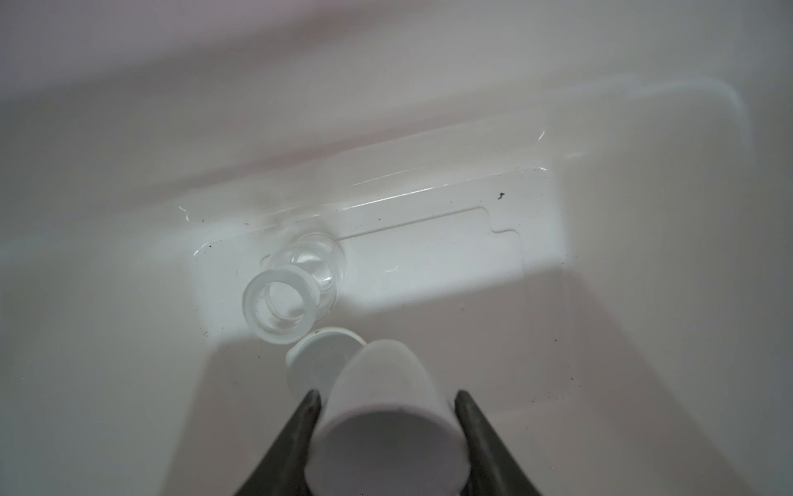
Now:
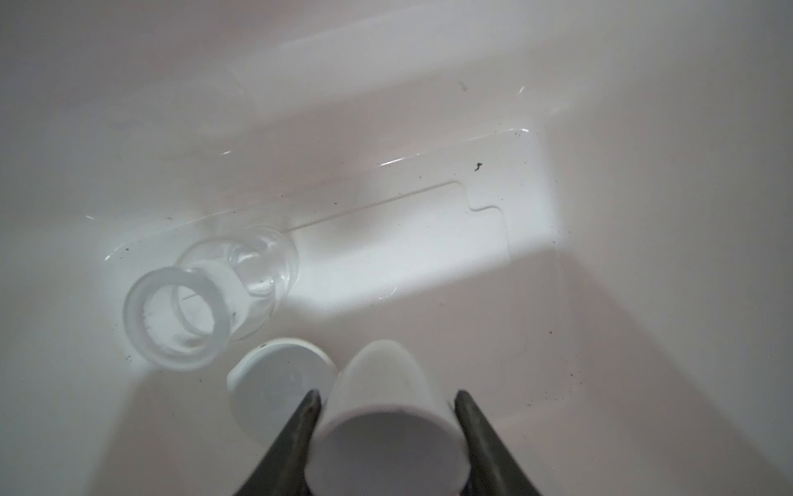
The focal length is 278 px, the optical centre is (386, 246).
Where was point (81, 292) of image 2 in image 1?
[173, 278]
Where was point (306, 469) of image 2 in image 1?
on the gripper
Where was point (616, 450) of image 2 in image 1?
[605, 443]
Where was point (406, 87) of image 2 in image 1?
[444, 128]
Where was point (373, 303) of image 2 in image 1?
[404, 303]
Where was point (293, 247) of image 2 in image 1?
[343, 253]
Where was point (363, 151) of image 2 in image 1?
[405, 178]
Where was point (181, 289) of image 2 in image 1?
[282, 285]
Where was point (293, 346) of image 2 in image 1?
[340, 334]
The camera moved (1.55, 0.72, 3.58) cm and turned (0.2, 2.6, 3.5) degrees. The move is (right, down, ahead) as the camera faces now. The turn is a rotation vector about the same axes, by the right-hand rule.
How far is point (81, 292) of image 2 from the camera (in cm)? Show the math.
Same point in image 1: (173, 278)
Lens distortion: small
With the camera's turn undone = (173, 278) rotated by (-0.2, -2.6, -3.5) degrees = (155, 294)
Shift in x = 155 - 81 = 74 px
Pixels from centre = 155 - 386 = -231 px
Depth = (focal length · move right - pixels from centre · move ahead) / shift = (278 · 1.55 - (-231) · 3.58) / 74 = (430.9 - (-826.98)) / 74 = 1257.88 / 74 = 17.0 cm
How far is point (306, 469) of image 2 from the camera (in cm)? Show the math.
Same point in image 1: it moves with the camera, so can't triangulate
Depth by eye ≈ 7.5 cm
